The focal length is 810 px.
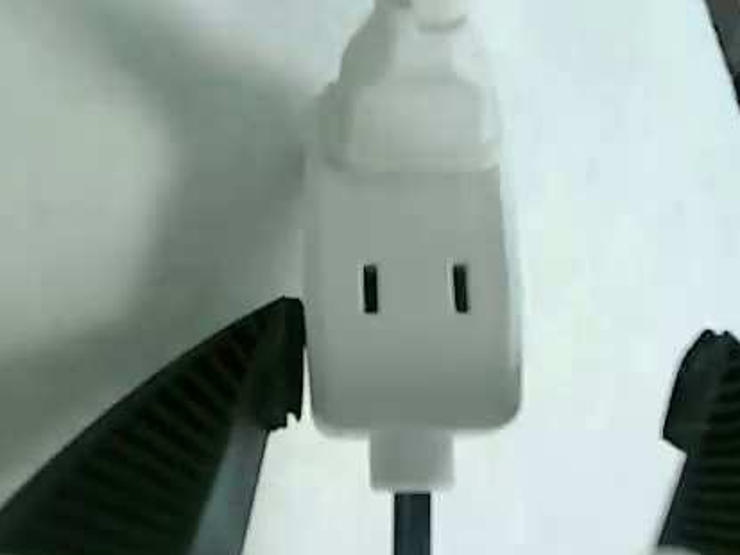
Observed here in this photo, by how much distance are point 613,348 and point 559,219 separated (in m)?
0.04

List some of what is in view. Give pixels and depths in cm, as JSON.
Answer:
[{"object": "white outlet socket", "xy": [411, 319], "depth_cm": 11.3}]

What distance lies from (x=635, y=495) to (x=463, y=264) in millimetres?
140

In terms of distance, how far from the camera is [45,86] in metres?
0.12

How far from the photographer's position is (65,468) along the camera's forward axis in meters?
0.09

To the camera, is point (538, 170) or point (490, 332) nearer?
point (490, 332)

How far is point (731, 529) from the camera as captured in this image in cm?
8.7

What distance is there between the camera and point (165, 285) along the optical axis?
0.13m

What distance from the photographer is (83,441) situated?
96 mm

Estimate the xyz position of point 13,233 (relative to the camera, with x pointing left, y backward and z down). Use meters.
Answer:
(0.052, -0.118, -0.006)

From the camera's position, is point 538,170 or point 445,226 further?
point 538,170

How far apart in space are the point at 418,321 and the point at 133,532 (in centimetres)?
4.6

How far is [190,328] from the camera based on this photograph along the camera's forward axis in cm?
13.7

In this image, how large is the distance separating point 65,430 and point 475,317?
6.4 centimetres

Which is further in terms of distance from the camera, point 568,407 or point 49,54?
point 568,407

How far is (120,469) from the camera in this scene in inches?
3.64

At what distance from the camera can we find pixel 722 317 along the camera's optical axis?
25.8 cm

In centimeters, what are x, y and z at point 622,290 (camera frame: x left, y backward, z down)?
(-6.9, -22.2, 0.4)
